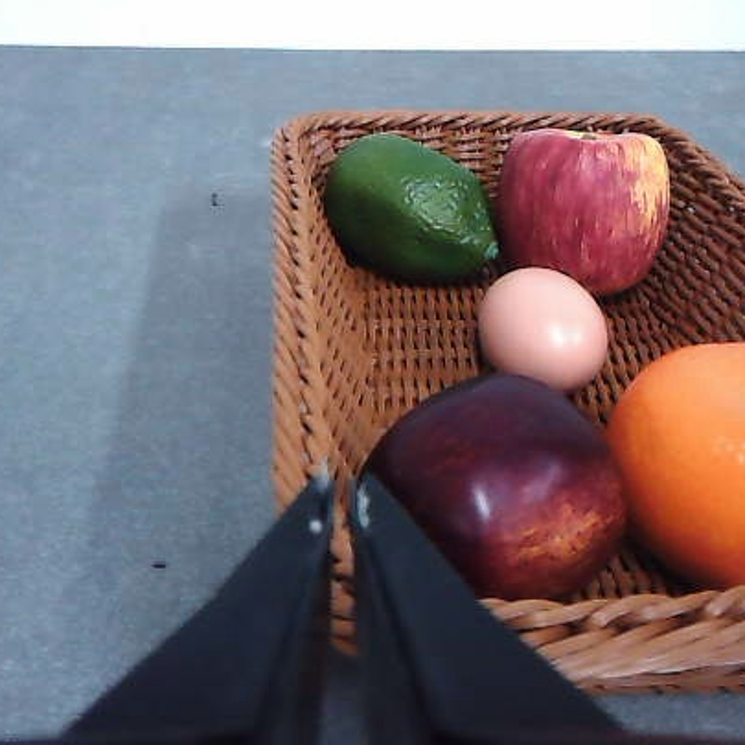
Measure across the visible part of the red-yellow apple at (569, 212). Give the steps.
Physical span ≈ 6.8 cm
Edge pixels: (498, 209), (669, 217)
Span in pixels = √((669 - 498)² + (217 - 209)²) = 171 px
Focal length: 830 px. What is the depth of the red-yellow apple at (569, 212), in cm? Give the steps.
Depth = focal length × physical span / span in pixels = 830 × 6.8 / 171 = 33.0 cm
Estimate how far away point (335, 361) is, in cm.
26.7
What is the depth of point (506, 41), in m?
0.71
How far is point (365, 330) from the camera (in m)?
0.34
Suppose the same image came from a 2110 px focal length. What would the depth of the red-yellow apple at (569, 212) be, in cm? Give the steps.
Depth = focal length × physical span / span in pixels = 2110 × 6.8 / 171 = 83.9 cm
